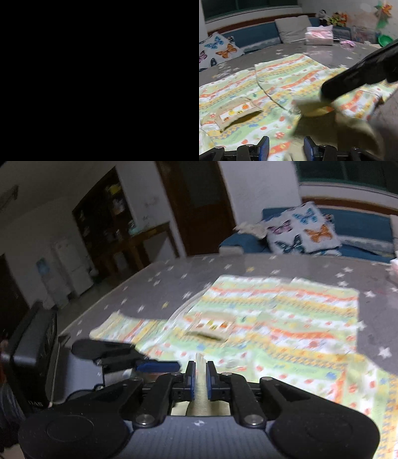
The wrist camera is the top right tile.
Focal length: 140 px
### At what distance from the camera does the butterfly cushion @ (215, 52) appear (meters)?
1.328 m.

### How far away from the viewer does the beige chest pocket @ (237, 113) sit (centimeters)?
23.1 cm.

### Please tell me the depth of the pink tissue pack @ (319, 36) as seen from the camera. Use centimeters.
60.2 cm.

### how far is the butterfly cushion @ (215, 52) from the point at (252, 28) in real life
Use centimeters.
67.4 cm.

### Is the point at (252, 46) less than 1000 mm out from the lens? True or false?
False.

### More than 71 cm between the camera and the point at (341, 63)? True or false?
False.

